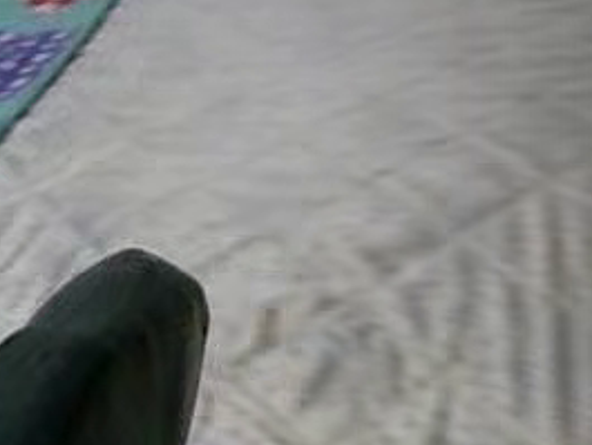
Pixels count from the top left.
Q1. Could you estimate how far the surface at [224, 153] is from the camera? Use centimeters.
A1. ~79.9 cm

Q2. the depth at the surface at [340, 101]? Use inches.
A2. ~33.0 in

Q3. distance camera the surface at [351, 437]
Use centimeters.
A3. ~53.7 cm

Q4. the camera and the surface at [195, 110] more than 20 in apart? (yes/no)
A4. Yes

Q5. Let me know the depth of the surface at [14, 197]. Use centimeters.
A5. ~79.4 cm

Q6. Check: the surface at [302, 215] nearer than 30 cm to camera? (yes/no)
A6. No

